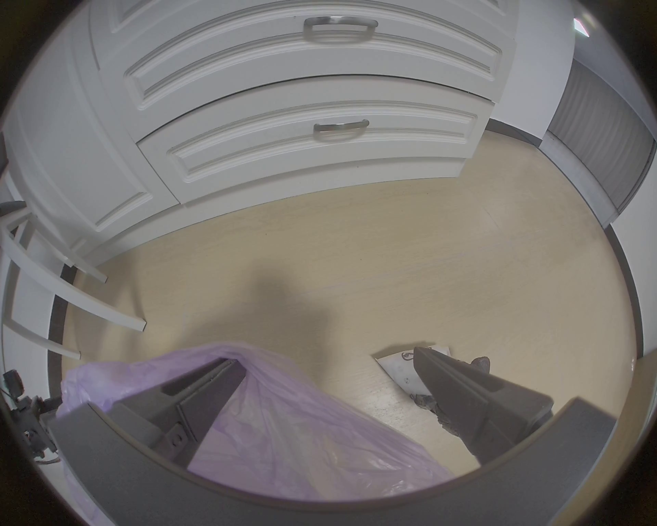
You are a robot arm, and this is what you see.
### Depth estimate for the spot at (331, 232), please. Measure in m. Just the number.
0.38

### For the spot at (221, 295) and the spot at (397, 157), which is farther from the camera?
spot at (397, 157)

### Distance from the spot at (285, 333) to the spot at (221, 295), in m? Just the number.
0.16

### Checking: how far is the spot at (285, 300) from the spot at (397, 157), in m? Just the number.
0.42

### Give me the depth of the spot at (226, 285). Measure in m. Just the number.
0.33

